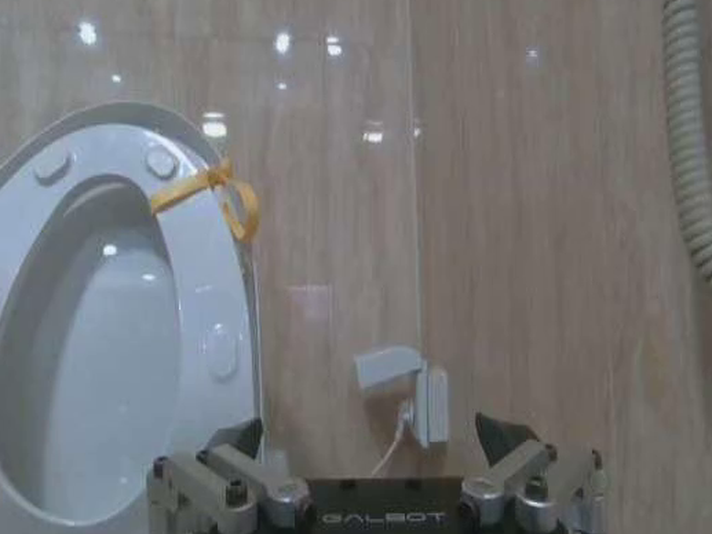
Prompt: Quick one: depth of the point at x=134, y=481, in centimetres?
Response: 52.0 centimeters

Prompt: Can you see the lid?
Response: yes

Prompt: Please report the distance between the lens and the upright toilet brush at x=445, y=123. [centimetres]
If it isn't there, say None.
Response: None

Prompt: What is the depth value of the point at x=320, y=8, in centimetres?
Response: 85.4 centimeters

